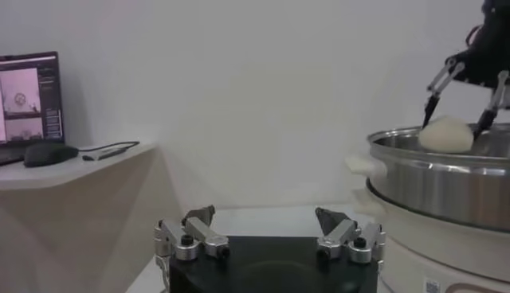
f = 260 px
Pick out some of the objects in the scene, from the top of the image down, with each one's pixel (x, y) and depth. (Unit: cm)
laptop: [31, 107], 69.7 cm
black computer mouse: [41, 154], 50.0 cm
white electric steamer pot: [447, 209], 27.9 cm

